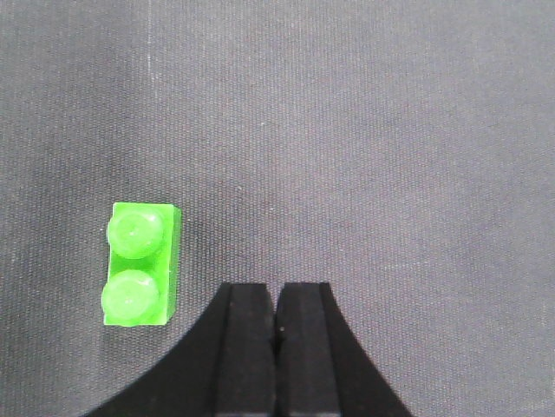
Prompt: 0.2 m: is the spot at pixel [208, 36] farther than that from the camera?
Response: yes

